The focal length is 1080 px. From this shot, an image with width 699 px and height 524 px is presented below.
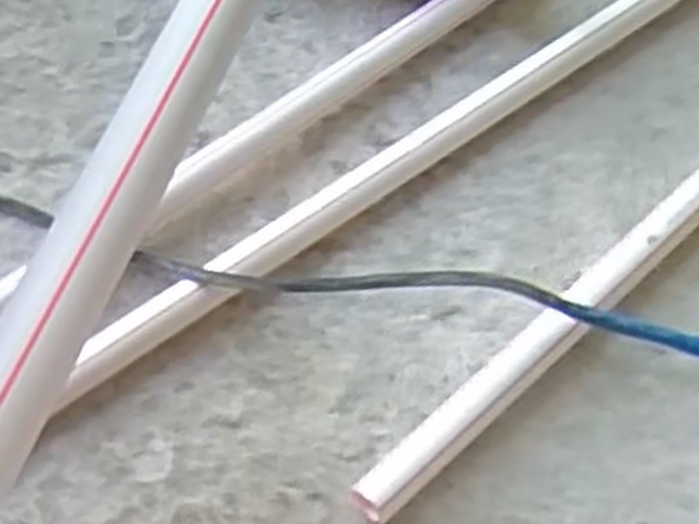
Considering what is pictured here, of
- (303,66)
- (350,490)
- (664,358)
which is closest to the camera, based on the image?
(350,490)

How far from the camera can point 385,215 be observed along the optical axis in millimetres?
582

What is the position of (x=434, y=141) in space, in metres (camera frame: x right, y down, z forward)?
(0.045, -0.066, 0.597)

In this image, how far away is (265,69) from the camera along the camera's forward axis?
625 mm

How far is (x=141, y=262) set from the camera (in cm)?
54.7

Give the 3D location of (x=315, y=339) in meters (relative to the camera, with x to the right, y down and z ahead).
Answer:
(-0.018, 0.039, 0.550)

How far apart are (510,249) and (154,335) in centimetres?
19.3

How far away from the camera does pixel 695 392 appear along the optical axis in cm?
55.8

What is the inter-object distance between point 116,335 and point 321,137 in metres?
0.165

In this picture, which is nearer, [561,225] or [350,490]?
[350,490]

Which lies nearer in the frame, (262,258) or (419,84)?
(262,258)

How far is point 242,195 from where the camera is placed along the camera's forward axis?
1.916 feet

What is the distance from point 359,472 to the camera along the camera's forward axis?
51.4 centimetres

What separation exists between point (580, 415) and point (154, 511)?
0.207m

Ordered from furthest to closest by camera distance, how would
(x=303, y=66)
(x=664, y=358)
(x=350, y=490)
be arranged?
(x=303, y=66) > (x=664, y=358) > (x=350, y=490)

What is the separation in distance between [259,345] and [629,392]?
0.590 feet

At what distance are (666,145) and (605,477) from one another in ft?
0.646

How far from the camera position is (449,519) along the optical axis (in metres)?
0.511

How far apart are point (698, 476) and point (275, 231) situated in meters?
0.228

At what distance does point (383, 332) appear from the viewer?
554 mm

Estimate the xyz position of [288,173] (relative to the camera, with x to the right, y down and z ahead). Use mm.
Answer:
(-34, -49, 591)

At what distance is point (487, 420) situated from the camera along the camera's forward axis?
1.734 feet

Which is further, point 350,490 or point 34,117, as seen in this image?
point 34,117
